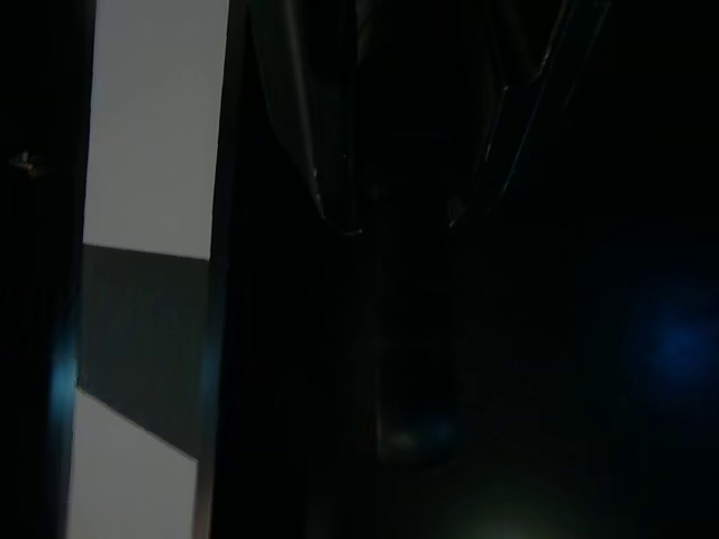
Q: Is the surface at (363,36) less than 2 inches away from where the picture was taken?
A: no
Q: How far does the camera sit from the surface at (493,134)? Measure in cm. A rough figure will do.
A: about 7 centimetres
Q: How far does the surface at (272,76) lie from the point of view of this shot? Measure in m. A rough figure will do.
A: about 0.06 metres
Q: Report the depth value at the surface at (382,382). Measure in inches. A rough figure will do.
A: about 3 inches
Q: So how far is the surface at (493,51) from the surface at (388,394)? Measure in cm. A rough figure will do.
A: about 5 centimetres
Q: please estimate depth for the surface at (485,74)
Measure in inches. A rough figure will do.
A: about 3 inches
